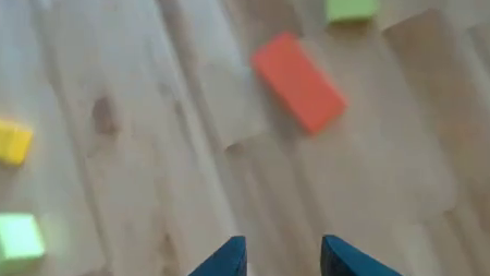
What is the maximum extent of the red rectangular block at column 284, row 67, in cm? 6.3 centimetres
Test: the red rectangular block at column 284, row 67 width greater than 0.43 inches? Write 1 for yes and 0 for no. 1
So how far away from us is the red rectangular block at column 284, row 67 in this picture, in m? 0.218 metres
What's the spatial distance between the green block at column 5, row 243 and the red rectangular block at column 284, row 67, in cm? 20.8 centimetres
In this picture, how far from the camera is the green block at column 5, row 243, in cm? 22.4 centimetres
